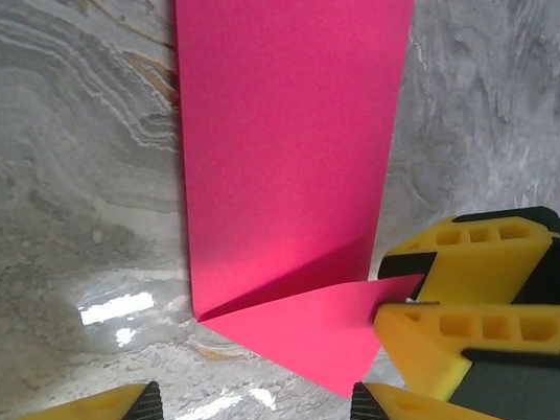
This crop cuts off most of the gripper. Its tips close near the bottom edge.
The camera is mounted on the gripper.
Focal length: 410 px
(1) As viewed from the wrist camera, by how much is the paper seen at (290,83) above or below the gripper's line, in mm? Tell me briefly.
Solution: Should be 65 millimeters up.
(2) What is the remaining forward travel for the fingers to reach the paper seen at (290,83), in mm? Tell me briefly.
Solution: Something like 60 millimeters.
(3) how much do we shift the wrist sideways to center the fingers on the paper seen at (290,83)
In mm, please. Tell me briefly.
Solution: 10 millimeters to the right, roughly.
